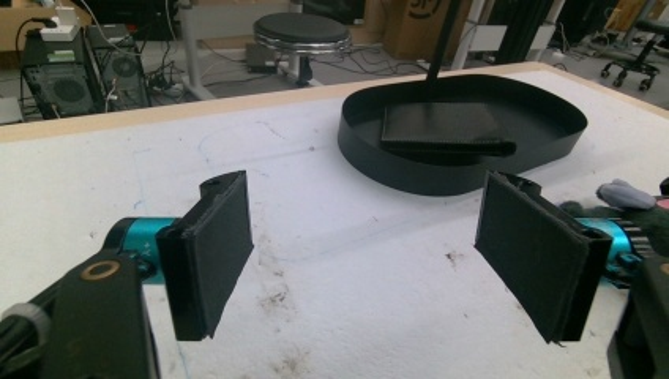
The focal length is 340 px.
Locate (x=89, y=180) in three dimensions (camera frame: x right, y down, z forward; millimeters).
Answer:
(-183, -7, 253)

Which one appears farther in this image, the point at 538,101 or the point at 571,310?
the point at 538,101

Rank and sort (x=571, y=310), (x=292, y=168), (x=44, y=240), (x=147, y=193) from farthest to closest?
(x=292, y=168)
(x=147, y=193)
(x=44, y=240)
(x=571, y=310)

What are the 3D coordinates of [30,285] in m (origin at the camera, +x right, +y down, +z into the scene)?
(-0.164, 0.052, 0.184)

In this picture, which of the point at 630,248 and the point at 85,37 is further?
the point at 85,37

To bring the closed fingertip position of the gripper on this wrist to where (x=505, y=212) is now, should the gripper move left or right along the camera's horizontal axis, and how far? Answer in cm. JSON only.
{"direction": "right", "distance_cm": 3.7}

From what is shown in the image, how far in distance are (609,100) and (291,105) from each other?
492mm

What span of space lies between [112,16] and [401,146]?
8.347 feet

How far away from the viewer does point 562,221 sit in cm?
7.3

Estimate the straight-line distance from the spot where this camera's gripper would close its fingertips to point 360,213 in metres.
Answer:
0.144

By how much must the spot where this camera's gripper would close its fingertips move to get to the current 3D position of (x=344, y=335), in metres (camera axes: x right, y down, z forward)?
(-0.004, 0.070, 0.068)

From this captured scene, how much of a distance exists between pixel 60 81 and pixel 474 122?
4.254ft

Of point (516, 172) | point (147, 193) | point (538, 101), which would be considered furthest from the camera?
point (538, 101)

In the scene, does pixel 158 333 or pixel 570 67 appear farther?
pixel 570 67

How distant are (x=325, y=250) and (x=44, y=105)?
4.325 feet

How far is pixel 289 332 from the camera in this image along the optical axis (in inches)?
7.06

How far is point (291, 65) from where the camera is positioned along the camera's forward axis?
2.013 metres

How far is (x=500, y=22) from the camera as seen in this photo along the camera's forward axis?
2295 mm

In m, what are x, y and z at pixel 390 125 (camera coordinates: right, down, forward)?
(0.054, -0.062, 0.332)

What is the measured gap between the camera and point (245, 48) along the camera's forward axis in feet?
7.661

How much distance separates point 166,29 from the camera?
7.368ft

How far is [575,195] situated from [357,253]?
0.731ft

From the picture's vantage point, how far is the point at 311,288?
0.202 metres

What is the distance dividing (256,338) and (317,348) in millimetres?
32

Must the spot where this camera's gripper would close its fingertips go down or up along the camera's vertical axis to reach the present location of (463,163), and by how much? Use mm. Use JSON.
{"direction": "up", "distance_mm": 31}

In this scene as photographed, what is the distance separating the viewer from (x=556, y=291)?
0.074m

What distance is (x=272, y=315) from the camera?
18.6 centimetres
